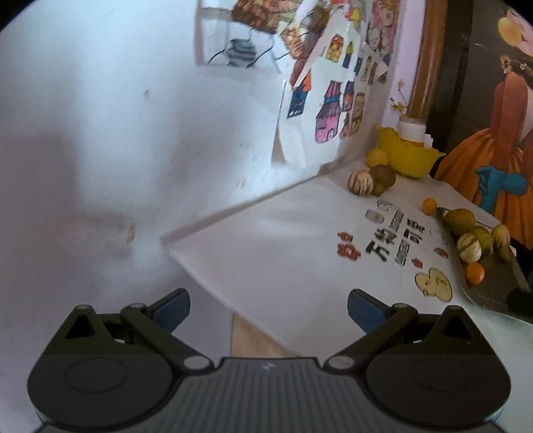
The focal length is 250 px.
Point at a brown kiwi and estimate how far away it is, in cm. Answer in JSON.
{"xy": [383, 175], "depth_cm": 46.5}
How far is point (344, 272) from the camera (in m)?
0.258
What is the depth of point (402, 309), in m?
0.090
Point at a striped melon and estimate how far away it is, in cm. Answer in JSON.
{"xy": [360, 182], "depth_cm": 41.7}
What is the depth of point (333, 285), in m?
0.241
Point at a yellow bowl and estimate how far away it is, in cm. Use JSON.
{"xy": [408, 157], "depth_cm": 55.4}
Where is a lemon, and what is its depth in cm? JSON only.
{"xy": [377, 157], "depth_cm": 57.5}
